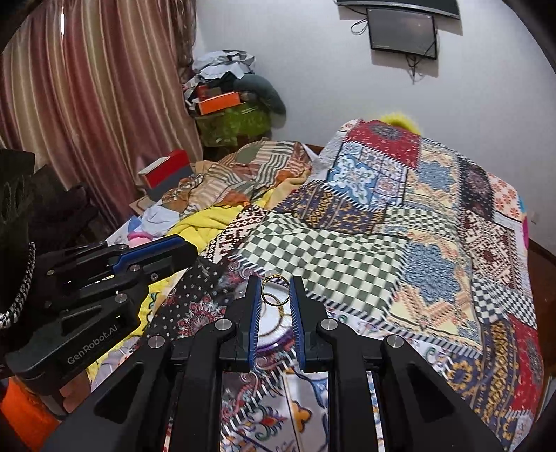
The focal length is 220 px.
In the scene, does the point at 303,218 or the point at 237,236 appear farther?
the point at 303,218

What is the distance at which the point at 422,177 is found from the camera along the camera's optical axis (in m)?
0.510

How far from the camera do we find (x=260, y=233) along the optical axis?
370 mm

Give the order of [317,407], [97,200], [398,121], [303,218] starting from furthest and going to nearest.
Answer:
[97,200] → [398,121] → [303,218] → [317,407]

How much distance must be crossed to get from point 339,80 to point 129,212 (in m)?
1.788

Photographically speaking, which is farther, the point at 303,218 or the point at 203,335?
the point at 303,218

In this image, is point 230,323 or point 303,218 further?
point 303,218

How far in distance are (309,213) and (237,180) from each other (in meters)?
0.494

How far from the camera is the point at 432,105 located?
0.882 metres

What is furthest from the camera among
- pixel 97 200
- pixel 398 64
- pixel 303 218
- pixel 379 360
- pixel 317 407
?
pixel 97 200

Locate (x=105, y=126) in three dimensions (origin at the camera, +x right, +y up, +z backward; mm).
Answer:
(-1212, 719, -1043)

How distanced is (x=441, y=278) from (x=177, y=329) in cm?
42.7

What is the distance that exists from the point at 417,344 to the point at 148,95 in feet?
6.343

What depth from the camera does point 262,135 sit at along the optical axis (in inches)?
64.57

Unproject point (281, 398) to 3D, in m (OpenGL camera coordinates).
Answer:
(0.006, -0.196, -0.189)

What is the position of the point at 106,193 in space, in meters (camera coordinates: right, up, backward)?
(-1.255, 0.249, -1.206)

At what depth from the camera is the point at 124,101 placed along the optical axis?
3.681ft

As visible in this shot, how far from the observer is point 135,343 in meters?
0.269

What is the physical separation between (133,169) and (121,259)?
65.95 inches

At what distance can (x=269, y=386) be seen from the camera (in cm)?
20.2

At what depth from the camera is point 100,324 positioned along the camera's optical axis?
0.202ft

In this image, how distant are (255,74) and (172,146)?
89.0 centimetres

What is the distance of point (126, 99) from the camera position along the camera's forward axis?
112.8 centimetres
